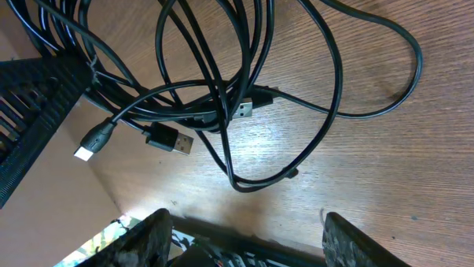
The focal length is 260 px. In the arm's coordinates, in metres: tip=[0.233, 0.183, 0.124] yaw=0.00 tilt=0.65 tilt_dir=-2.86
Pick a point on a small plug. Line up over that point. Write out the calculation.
Small plug: pixel (88, 143)
Going straight down, the gripper lands at: (360, 94)
Gap right in the image: about -0.114 m
Gap up in the image: about -0.010 m
Image right, in the arm's axes = (cos(yaw), sin(yaw)) = (cos(0.00), sin(0.00)) = (1.000, 0.000)
Image up, in the arm's axes = (-sin(yaw), cos(yaw)) = (0.000, 1.000)
Move = gap right * image right + gap up * image up = -0.114 * (1.000, 0.000) + (-0.010) * (0.000, 1.000) = (-0.114, -0.010) m
New position = tip + move = (0.233, 0.183) + (-0.114, -0.010) = (0.119, 0.173) m
Distance to move = sqrt((-0.114)^2 + (-0.010)^2) = 0.114 m
Already lined up (within 0.02 m)? 0.114 >= 0.02, so no
